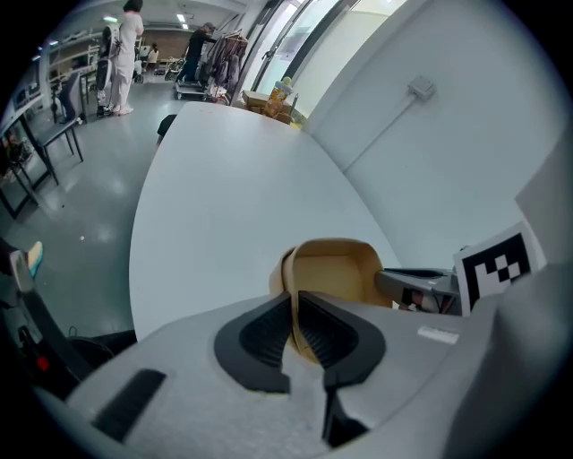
Q: Which object lies further away from the lens, the container at (337, 274) or the point at (181, 157)? Answer in a sentence.
A: The point at (181, 157) is further.
Q: How far is the point at (193, 268) from where the picture was taken? Tell me briefly.
A: 12.4 cm from the camera.
Q: How far away does the point at (281, 167) sit from the point where this was shot? Tell me briefly.
A: Depth: 32.0 cm.
Q: I need to know which is nearer the camera, the point at (219, 279) or the point at (320, 335). Answer in a sentence.
A: The closer one is the point at (320, 335).
Q: Depth reading at the point at (407, 160)? Answer in a sentence.
A: That's 38.2 cm.
Q: Give me the depth of the point at (345, 194). Tell me briefly.
A: Maybe 42.5 cm.
Q: What is the Euclidean distance between the point at (345, 194) and the container at (337, 274)? Tell me briefly.
A: About 34.0 cm, straight-line.
Q: The point at (407, 160) is how far from the point at (320, 335)? Answer in a sentence.
A: It's about 61.7 cm.
